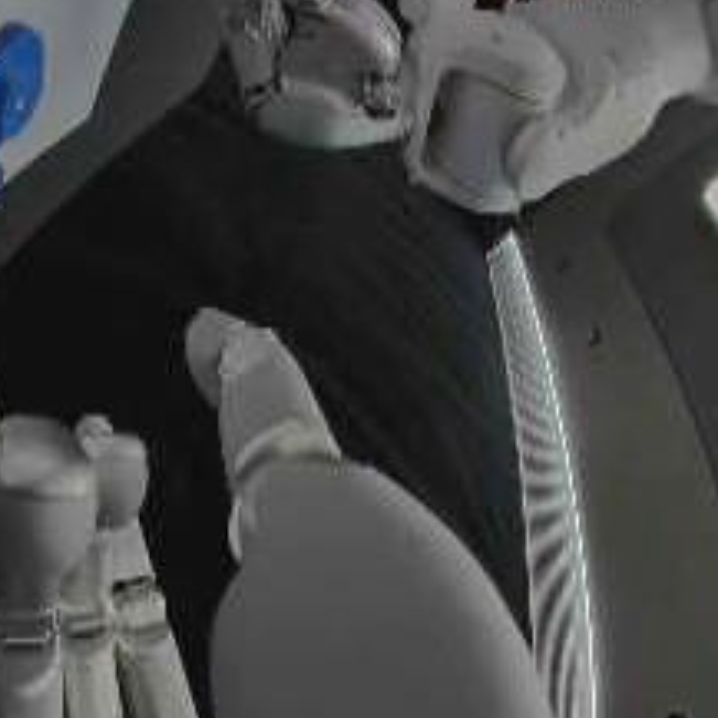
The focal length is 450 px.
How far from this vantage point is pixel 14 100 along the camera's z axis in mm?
173

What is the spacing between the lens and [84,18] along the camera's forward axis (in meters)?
0.231

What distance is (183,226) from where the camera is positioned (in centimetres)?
108.1

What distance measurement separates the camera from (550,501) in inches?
80.56

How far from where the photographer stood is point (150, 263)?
95.4 centimetres

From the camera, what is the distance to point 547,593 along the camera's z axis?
5.819ft

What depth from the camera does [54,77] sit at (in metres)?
0.236

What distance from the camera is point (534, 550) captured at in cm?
187.9

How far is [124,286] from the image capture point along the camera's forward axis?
0.875 m
